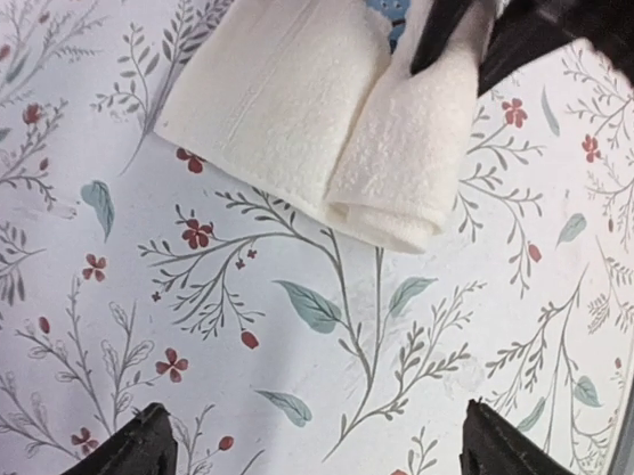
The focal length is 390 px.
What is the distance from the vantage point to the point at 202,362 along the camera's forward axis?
0.155 m

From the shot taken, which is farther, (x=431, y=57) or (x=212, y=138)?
(x=212, y=138)

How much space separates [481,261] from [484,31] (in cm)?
10.7

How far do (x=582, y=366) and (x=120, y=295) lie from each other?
24.5 cm

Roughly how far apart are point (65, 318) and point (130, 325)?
33mm

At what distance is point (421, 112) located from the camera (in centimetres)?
13.7

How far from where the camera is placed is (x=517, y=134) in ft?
0.617

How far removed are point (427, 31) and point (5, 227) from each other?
0.679 ft

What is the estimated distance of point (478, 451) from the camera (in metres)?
0.084

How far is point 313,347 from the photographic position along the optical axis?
162 mm

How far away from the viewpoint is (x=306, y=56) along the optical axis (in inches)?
6.65

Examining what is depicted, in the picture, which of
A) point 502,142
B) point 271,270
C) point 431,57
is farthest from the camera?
point 502,142

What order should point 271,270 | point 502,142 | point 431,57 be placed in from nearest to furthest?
point 431,57, point 271,270, point 502,142

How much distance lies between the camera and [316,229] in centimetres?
16.7

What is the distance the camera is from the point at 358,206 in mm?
146

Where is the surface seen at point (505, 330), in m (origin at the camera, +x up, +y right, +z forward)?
(-0.047, 0.095, 0.176)

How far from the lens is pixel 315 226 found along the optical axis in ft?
0.549

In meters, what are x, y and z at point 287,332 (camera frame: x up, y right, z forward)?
(-0.040, -0.012, 0.161)

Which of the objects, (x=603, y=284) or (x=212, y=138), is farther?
(x=603, y=284)

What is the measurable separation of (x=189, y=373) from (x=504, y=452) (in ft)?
0.417

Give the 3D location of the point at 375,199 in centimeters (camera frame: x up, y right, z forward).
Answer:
(1.4, 2.1, 14.0)

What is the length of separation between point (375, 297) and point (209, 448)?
101mm

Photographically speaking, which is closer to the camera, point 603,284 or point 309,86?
point 309,86
